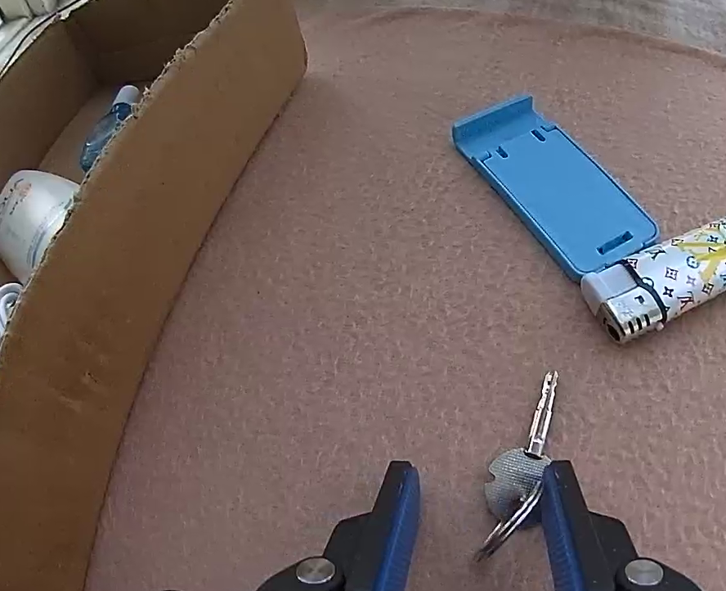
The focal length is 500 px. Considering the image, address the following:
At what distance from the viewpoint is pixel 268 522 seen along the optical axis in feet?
0.42

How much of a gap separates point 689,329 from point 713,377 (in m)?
0.02

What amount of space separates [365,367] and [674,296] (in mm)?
91

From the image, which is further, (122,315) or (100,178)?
(122,315)

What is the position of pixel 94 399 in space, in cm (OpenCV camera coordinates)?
(-8.2, 2.8, 13.5)

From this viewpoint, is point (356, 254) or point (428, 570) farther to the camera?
point (356, 254)

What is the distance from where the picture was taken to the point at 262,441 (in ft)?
0.46

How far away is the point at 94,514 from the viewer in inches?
5.35

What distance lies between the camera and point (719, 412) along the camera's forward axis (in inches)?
4.39

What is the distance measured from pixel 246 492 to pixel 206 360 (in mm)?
45

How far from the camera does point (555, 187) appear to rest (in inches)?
6.14

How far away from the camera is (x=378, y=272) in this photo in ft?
0.52

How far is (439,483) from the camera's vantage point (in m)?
0.12

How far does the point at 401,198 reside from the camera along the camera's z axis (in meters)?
0.17

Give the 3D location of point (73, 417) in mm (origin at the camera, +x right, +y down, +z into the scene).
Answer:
(-85, 31, 126)

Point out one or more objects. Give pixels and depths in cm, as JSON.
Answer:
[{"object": "small key", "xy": [541, 414], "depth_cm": 12.3}, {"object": "box", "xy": [132, 236], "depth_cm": 14.0}, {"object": "patterned lighter", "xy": [697, 272], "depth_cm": 12.3}, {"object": "blue phone stand", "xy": [555, 186], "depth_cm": 15.6}]

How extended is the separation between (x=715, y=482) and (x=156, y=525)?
6.41 inches

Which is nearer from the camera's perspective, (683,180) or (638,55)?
(683,180)
